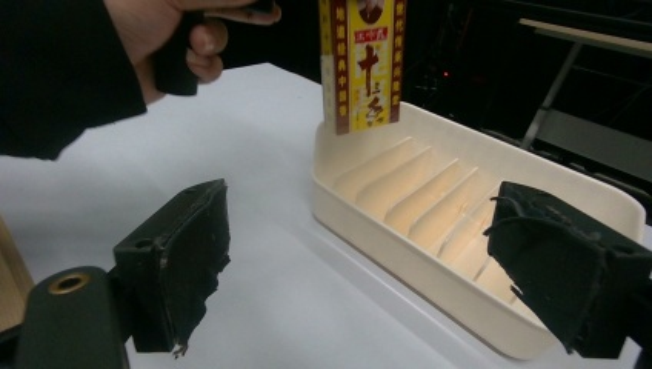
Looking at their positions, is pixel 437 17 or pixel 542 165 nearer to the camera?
pixel 542 165

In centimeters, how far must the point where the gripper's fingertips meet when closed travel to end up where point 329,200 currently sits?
17.9

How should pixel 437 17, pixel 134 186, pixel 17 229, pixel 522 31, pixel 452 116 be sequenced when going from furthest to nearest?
1. pixel 452 116
2. pixel 437 17
3. pixel 522 31
4. pixel 134 186
5. pixel 17 229

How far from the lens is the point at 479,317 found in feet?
0.750

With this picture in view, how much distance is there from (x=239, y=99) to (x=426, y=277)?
42.5cm

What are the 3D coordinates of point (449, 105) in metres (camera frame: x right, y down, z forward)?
(0.803, -0.509, 2.154)

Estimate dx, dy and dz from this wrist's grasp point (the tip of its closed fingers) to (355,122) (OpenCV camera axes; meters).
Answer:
(0.015, -0.055, 0.148)

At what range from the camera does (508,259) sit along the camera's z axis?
3.38 inches

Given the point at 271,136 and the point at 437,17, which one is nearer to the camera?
the point at 271,136

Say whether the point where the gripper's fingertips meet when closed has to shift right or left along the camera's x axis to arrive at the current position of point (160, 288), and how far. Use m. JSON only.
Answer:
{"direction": "left", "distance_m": 0.039}

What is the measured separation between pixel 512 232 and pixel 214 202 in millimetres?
75

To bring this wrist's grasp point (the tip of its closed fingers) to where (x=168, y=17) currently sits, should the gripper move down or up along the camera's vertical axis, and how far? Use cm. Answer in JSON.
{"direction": "up", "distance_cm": 9.7}

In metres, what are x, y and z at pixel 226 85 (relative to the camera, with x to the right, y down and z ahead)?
(-0.175, -0.175, 0.591)

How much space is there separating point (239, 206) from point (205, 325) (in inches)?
5.03

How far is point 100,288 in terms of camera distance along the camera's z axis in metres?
0.057

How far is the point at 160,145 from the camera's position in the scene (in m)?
0.406

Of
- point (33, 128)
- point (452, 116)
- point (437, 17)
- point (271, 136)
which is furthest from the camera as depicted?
point (452, 116)

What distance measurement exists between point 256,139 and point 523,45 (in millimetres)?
1458

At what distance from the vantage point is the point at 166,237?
6.3 centimetres

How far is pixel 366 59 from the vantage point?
0.787ft

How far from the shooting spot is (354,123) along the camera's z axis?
0.853ft

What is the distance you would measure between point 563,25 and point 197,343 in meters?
1.238

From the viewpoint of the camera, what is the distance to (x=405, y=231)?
0.284m

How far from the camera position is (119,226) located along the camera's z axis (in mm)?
290

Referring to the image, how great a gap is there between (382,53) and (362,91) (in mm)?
30

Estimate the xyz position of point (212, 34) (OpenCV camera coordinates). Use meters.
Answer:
(-0.065, -0.087, 0.193)
